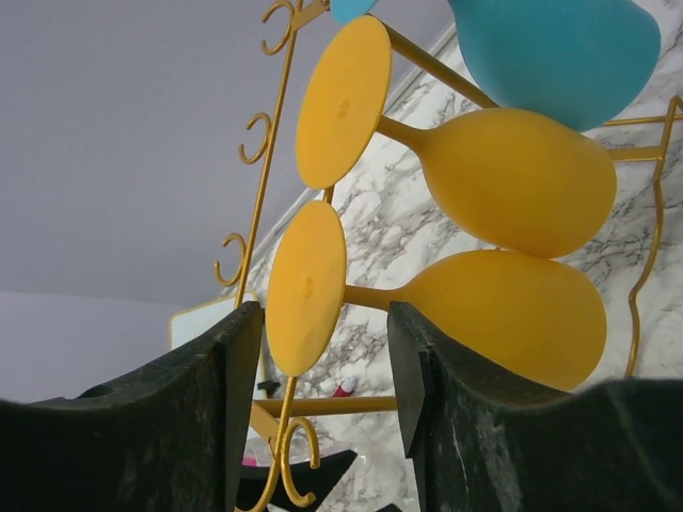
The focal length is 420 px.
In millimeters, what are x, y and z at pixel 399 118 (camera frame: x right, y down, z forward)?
(89, -219, 662)

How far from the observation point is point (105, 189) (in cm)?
71.6

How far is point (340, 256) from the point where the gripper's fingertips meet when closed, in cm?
2.2

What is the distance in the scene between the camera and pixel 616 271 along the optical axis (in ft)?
1.287

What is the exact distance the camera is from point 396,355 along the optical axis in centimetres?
12.6

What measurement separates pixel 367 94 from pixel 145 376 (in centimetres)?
12.9

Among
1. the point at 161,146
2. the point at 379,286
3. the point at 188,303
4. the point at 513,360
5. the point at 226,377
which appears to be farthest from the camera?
the point at 188,303

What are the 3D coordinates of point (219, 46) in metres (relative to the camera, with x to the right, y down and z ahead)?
(-0.169, -0.287, 0.566)

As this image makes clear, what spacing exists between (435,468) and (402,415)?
0.037m

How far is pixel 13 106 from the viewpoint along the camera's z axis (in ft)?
1.833

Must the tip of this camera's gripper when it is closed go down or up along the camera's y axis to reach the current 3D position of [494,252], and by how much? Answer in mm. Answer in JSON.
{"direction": "up", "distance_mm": 21}

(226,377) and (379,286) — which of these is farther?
(379,286)

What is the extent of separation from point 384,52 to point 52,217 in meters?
0.782

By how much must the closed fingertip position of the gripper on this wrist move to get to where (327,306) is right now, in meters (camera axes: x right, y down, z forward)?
(0.000, 0.000, 0.013)

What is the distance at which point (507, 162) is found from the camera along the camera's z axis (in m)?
0.210

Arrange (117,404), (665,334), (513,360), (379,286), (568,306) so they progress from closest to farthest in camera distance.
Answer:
(117,404) → (513,360) → (568,306) → (665,334) → (379,286)

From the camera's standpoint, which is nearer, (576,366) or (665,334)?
(576,366)

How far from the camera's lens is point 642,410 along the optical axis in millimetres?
33

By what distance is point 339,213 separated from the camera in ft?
2.420

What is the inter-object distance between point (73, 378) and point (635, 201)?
0.992m

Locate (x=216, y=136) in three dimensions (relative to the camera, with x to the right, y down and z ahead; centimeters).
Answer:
(-20.9, -20.0, 68.7)

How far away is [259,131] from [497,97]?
0.528 m

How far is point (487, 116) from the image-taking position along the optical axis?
0.216 metres

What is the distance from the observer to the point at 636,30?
215 millimetres

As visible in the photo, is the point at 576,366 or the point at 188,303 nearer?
the point at 576,366

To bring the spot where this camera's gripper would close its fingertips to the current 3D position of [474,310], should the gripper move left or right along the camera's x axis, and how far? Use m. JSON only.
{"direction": "right", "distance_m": 0.069}

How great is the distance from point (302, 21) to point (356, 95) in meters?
0.115
